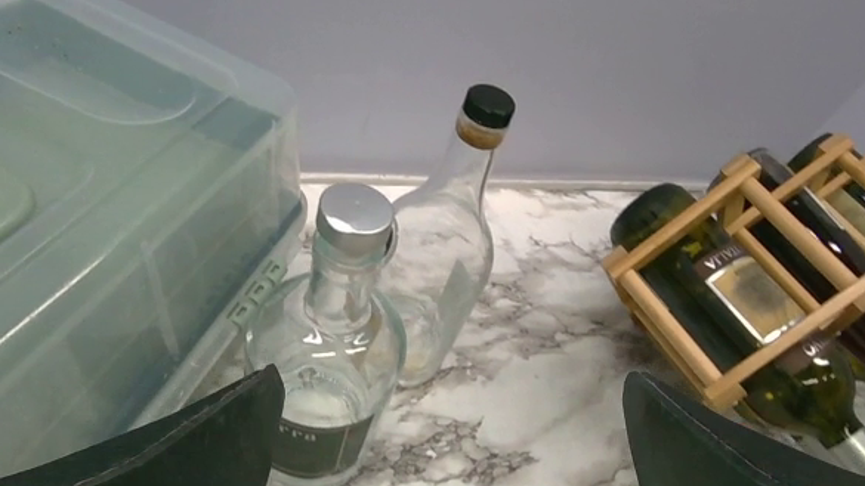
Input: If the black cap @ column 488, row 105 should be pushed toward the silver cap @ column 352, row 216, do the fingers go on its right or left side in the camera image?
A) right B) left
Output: A) right
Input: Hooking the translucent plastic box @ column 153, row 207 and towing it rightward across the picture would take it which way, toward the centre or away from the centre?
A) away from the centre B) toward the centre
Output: B) toward the centre
